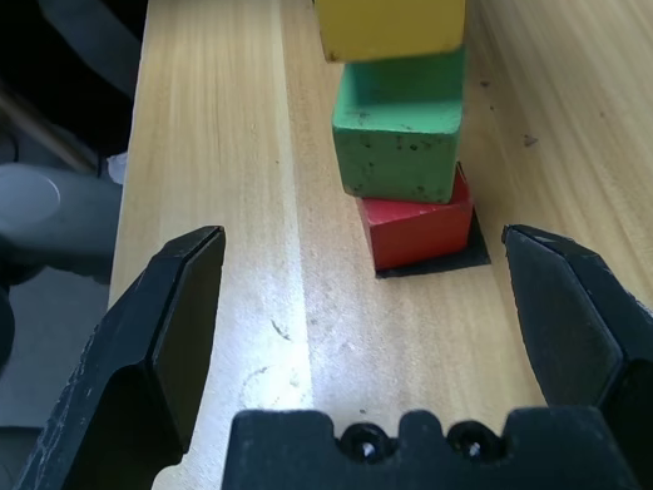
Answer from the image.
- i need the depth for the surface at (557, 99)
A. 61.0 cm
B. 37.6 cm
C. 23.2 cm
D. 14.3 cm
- C.
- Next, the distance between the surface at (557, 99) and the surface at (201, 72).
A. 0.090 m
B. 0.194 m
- B.
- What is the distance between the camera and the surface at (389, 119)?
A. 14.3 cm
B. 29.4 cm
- A.
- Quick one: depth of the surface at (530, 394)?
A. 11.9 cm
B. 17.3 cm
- B.
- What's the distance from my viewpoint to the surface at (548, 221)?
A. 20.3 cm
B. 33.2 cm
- A.
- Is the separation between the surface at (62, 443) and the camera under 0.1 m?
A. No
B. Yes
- B.
